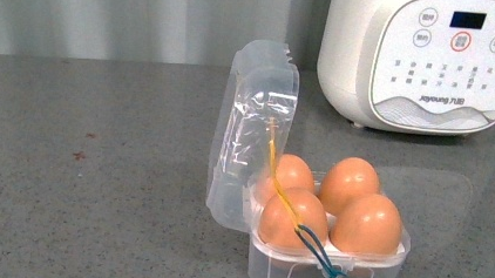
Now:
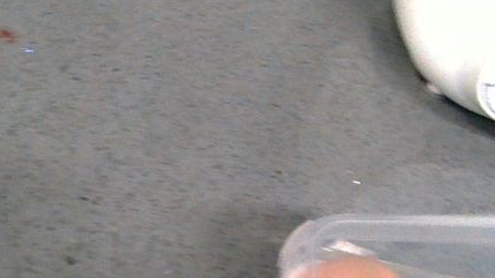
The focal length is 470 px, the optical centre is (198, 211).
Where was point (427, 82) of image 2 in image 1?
[353, 122]
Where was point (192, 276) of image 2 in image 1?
[207, 210]
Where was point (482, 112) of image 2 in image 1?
[383, 124]
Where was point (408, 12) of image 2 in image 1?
[324, 84]
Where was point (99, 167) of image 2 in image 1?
[149, 177]
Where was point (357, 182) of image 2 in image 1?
hidden
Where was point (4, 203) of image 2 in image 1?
[102, 193]
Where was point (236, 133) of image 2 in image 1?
hidden
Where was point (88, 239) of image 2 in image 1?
[148, 202]
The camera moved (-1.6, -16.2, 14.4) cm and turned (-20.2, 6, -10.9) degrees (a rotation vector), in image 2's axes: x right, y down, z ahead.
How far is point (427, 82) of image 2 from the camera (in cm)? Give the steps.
Match in image 1: (353, 122)
Lens distortion: small
Without the rotation = (353, 122) rotated by (20.2, -6, 10.9) degrees = (348, -31)
Shift in y = -31 - 82 = -113 px
Pixels from centre = -31 - 211 = -242 px
Depth = (focal length × move down - pixels from centre × move ahead) / shift = (470 × (-16.2) - (-242) × 14.4) / (-113) = (-7614 - (-3484.8)) / (-113) = -4129.2 / (-113) = 36.5 cm
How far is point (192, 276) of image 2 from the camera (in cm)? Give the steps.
Match in image 1: (207, 210)
Lens distortion: small
Without the rotation = (207, 210) rotated by (20.2, -6, 10.9) degrees = (173, 35)
Shift in y = 35 - 276 = -241 px
Pixels from centre = 35 - 211 = -176 px
Depth = (focal length × move down - pixels from centre × move ahead) / shift = (470 × (-16.2) - (-176) × 14.4) / (-241) = (-7614 - (-2534.4)) / (-241) = -5079.6 / (-241) = 21.1 cm
